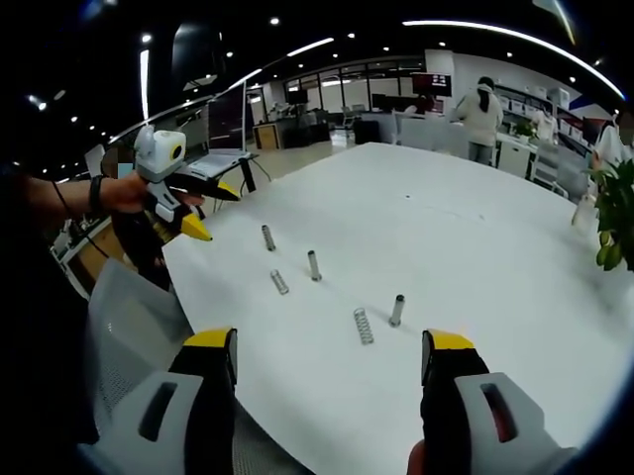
- Locate a spring with one point.
- column 361, row 327
- How far would I have to move to get from the surface at column 464, row 328 to the surface at column 355, row 108 in a straight line?
- ~606 centimeters
- Camera distance of the surface at column 181, row 110?
- ~409 centimeters
